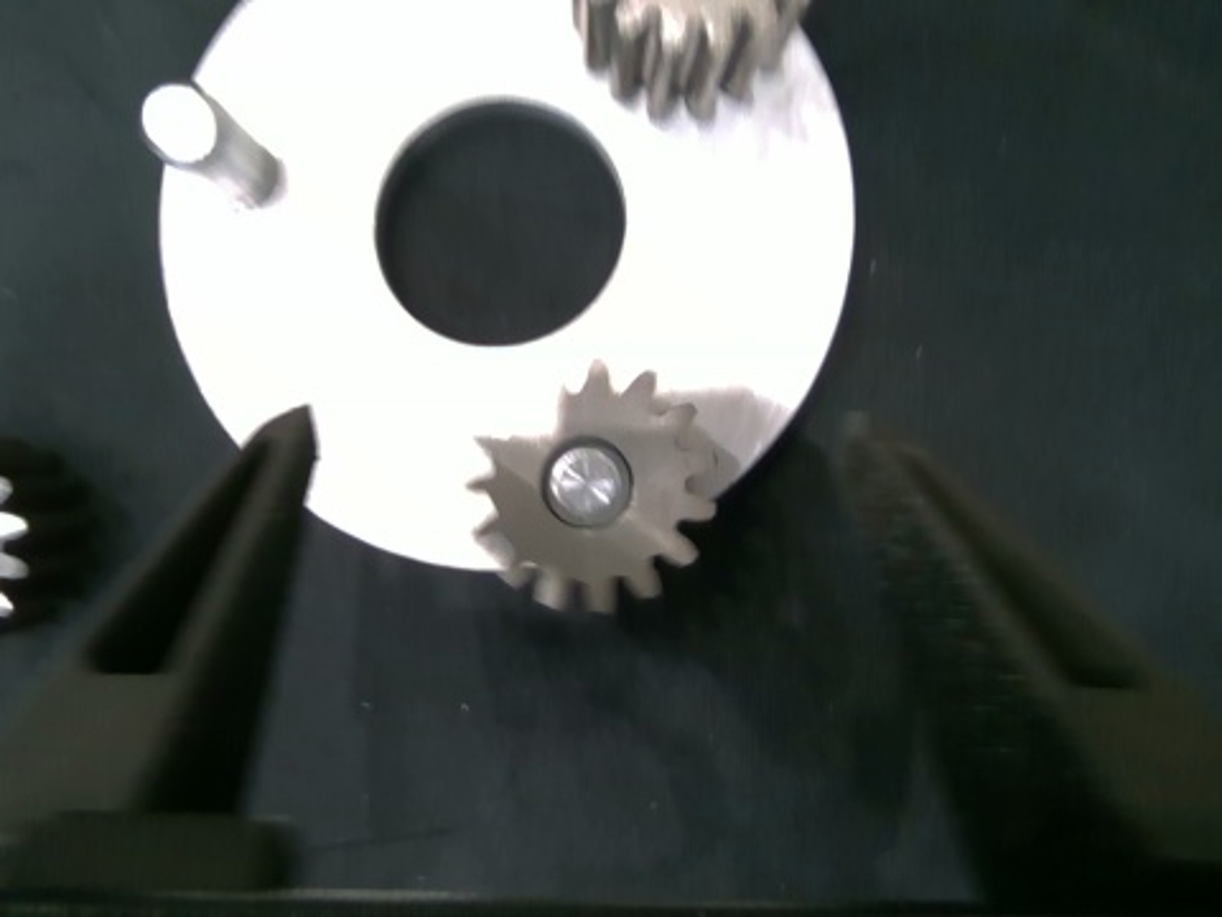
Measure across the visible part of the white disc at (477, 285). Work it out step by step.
Actual size ≈ 13.5 cm
Edges: (166, 285), (843, 285)
Size in pixels = 843 − 166 = 677 px
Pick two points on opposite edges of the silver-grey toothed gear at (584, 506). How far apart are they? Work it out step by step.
Actual size ≈ 3.6 cm
Edges: (501, 563), (689, 436)
Size in pixels = √((689 − 501)² + (563 − 436)²) = 227 px
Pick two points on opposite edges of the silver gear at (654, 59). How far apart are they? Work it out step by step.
Actual size ≈ 3.5 cm
Edges: (586, 59), (780, 59)
Size in pixels = 780 − 586 = 194 px
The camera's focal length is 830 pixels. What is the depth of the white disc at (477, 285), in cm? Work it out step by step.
Depth = focal length × actual size / size in pixels = 830 × 13.5 / 677 = 16.6 cm
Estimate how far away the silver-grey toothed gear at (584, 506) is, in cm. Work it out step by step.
Depth = focal length × actual size / size in pixels = 830 × 3.6 / 227 = 13.2 cm
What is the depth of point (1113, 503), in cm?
16.2
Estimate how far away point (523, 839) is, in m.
0.171
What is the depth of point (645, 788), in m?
0.169
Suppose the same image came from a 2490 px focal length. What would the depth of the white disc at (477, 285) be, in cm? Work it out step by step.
Depth = focal length × actual size / size in pixels = 2490 × 13.5 / 677 = 49.7 cm
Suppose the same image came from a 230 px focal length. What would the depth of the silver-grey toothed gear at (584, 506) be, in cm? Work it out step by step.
Depth = focal length × actual size / size in pixels = 230 × 3.6 / 227 = 3.6 cm
